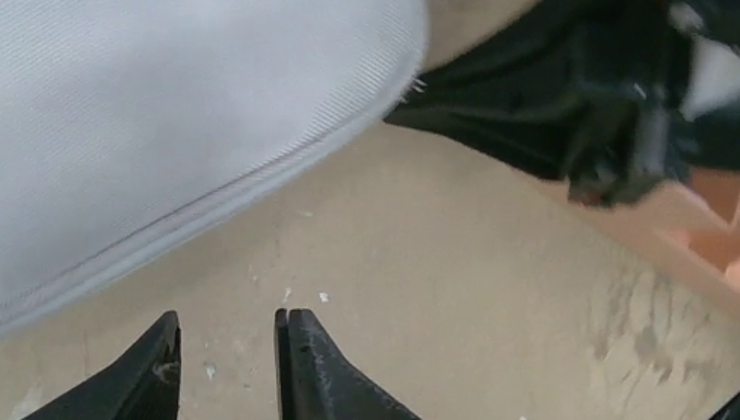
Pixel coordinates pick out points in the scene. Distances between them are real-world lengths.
> What distance is there between the point at (260, 228) and the point at (231, 133)?
109 millimeters
> I'd like to know which is nearer the camera: the point at (269, 390) or the point at (231, 133).
the point at (231, 133)
> Is the point at (260, 228) set back farther from the camera than the point at (100, 5)? Answer yes or no.
yes
> quick check: the point at (517, 157) or the point at (197, 20) closer to cam?
the point at (197, 20)
> Does the gap between the lens and the point at (277, 106) exceed 500 millimeters? Answer yes or no.
no
> Please compute the straight-line distance between the point at (517, 157) and the point at (100, 5).
174 millimeters
